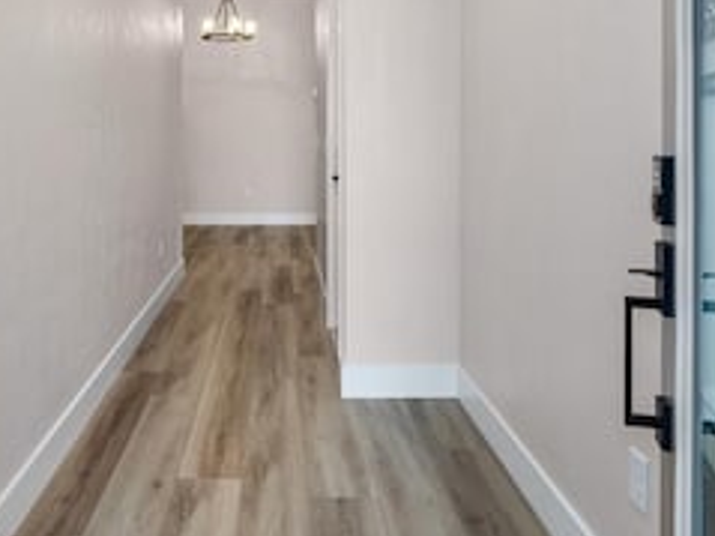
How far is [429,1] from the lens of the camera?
3356 millimetres

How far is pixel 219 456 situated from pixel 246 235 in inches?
244

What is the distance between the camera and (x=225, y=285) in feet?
19.9

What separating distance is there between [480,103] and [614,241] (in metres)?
1.30

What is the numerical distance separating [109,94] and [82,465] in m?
1.62

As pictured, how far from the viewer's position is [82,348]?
3072mm

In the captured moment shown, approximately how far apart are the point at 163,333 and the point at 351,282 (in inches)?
61.1

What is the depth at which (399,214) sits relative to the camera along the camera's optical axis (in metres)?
3.49

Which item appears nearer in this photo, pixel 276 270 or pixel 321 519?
pixel 321 519

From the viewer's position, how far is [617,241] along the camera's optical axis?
1886 millimetres

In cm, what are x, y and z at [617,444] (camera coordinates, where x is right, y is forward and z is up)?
(58, 198, -38)

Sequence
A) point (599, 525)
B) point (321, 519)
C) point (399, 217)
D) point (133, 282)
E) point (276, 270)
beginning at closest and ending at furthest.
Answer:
point (599, 525), point (321, 519), point (399, 217), point (133, 282), point (276, 270)

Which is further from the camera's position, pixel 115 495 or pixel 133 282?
pixel 133 282

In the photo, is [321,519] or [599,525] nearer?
[599,525]

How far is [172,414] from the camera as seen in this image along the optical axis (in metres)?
3.31

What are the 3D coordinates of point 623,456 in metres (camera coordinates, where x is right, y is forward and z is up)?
(0.59, 1.95, -0.40)

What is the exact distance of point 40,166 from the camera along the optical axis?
8.11ft

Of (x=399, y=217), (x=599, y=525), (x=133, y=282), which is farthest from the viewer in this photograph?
(x=133, y=282)

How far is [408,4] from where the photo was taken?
3347 millimetres

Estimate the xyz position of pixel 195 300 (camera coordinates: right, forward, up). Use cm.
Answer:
(-112, 550, -19)

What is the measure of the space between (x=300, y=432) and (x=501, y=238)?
42.0 inches

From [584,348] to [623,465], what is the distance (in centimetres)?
30

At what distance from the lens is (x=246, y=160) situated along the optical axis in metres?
9.68
